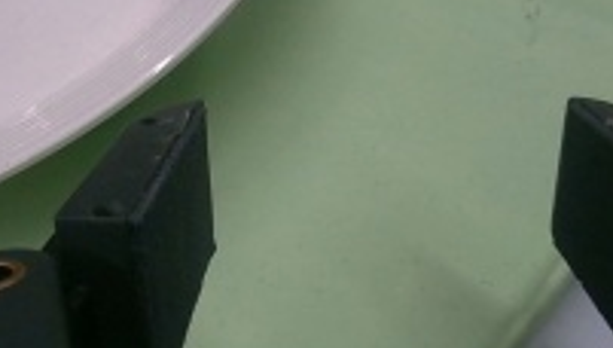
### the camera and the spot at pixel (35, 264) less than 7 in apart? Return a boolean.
true

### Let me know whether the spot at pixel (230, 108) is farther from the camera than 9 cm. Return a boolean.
true

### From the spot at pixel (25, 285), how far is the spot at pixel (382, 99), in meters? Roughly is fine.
roughly 0.12 m

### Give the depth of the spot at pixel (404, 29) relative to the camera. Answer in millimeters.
roughly 193 mm

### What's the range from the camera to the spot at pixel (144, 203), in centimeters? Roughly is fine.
roughly 8 cm

